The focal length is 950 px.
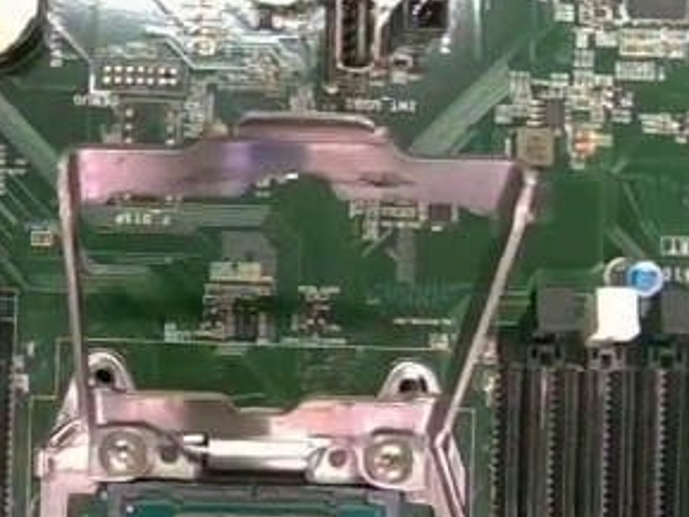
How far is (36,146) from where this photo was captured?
0.17 metres

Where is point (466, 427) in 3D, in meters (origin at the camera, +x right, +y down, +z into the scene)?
(0.021, 0.031, 0.177)

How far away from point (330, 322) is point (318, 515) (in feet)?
0.11

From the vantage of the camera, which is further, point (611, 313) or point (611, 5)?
point (611, 5)

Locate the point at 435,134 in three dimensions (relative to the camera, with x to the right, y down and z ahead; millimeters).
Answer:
(16, -23, 178)

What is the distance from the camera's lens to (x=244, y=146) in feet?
0.55

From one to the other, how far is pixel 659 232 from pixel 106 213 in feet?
0.33

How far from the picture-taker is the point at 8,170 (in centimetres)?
16.5

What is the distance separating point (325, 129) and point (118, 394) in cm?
6.0

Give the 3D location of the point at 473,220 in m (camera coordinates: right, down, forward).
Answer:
(0.023, -0.007, 0.178)

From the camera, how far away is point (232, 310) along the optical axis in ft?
0.56

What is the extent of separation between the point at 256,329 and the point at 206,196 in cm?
2.6

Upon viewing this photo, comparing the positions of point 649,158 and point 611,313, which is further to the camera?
point 649,158

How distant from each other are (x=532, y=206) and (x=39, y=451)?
101mm

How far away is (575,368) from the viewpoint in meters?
0.18

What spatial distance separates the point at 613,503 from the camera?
0.584ft

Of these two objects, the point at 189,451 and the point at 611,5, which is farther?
the point at 611,5

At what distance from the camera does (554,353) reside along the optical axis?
0.17 meters

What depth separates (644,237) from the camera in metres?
0.18

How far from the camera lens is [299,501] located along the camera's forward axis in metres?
0.17

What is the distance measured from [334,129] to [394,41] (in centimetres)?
2.1
